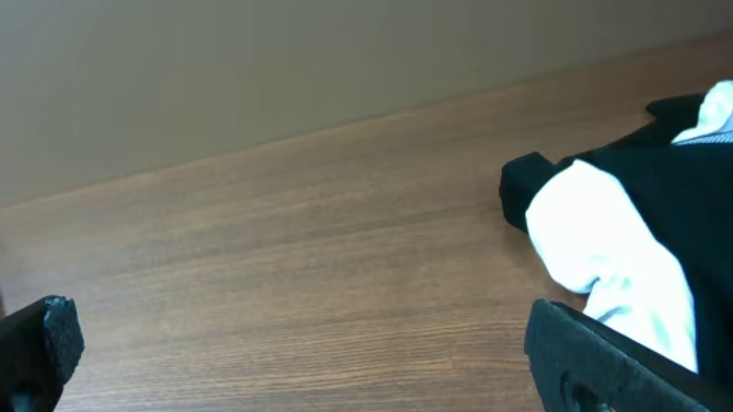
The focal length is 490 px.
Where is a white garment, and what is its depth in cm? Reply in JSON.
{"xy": [606, 259], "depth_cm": 28.3}
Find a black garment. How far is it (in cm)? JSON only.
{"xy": [706, 190], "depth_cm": 32.0}
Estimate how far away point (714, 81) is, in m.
0.458
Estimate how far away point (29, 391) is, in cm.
8.1
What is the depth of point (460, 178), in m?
0.451
